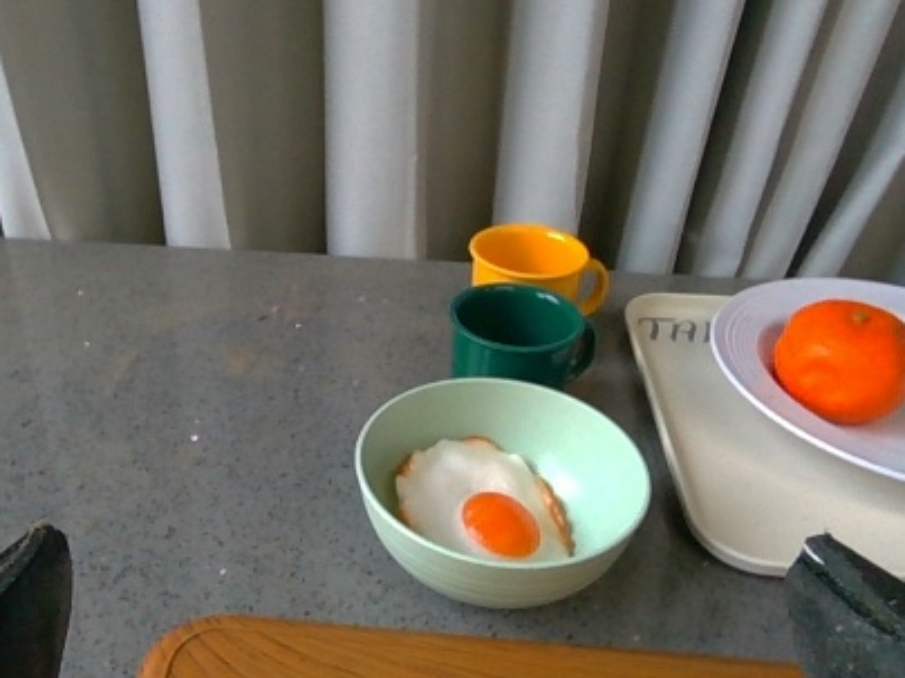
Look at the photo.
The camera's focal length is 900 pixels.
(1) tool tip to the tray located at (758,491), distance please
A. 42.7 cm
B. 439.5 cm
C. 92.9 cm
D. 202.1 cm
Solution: A
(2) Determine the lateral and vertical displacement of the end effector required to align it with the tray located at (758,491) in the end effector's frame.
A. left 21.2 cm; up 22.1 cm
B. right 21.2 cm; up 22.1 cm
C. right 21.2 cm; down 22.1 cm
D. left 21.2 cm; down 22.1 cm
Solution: C
